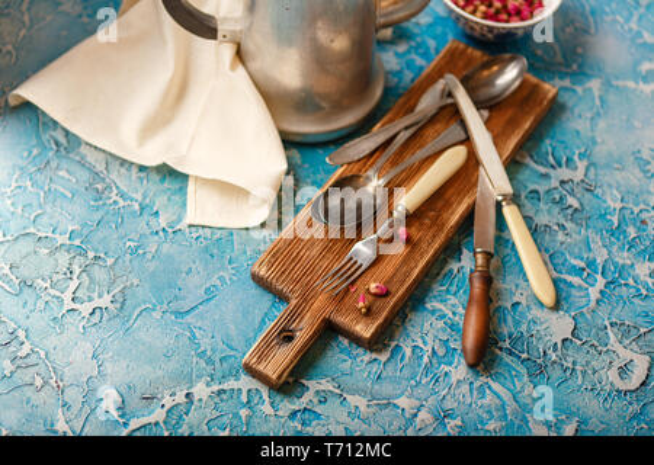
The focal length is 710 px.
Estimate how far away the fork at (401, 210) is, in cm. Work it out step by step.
Opposite edges: (466, 146), (326, 292)
Physical size across the line of sight ~ 21.1 cm
Size in pixels = sqrt((466 - 326)**2 + (292 - 146)**2) = 202 px
Depth = focal length * physical size / size in pixels = 710 * 21.1 / 202 = 74.2 cm
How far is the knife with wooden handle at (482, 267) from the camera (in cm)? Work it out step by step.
Opposite edges: (489, 184), (472, 367)
Physical size across the line of sight ~ 18.1 cm
Size in pixels = sqrt((489 - 472)**2 + (367 - 184)**2) = 184 px
Depth = focal length * physical size / size in pixels = 710 * 18.1 / 184 = 69.8 cm
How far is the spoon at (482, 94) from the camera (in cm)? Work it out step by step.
Opposite edges: (339, 164), (522, 56)
Physical size across the line of sight ~ 25.4 cm
Size in pixels = sqrt((522 - 339)**2 + (164 - 56)**2) = 212 px
Depth = focal length * physical size / size in pixels = 710 * 25.4 / 212 = 85.1 cm
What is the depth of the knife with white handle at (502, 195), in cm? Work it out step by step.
Opposite edges: (452, 75), (552, 307)
Physical size across the line of sight ~ 27.1 cm
Size in pixels = sqrt((552 - 452)**2 + (307 - 75)**2) = 253 px
Depth = focal length * physical size / size in pixels = 710 * 27.1 / 253 = 76.1 cm
